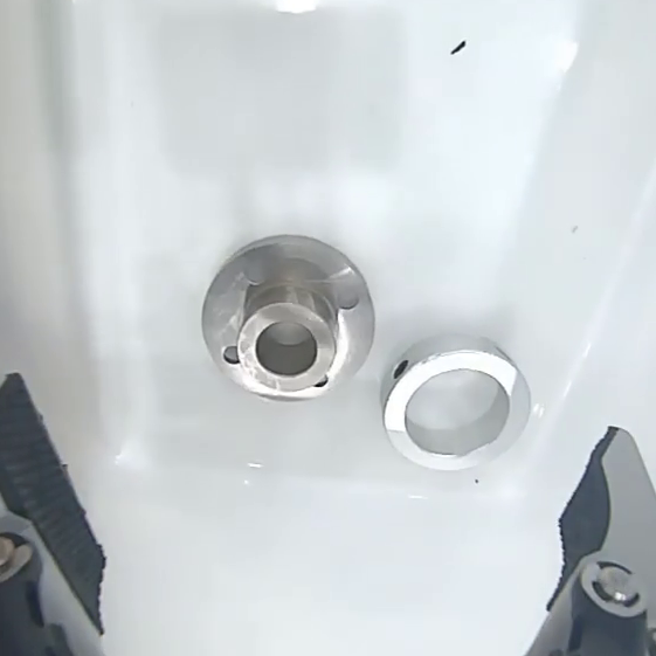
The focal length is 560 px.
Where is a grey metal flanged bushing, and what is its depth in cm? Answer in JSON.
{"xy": [285, 317], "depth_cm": 16.3}
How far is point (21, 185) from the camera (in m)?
0.162
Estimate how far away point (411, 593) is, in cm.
26.2
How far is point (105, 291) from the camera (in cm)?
18.2
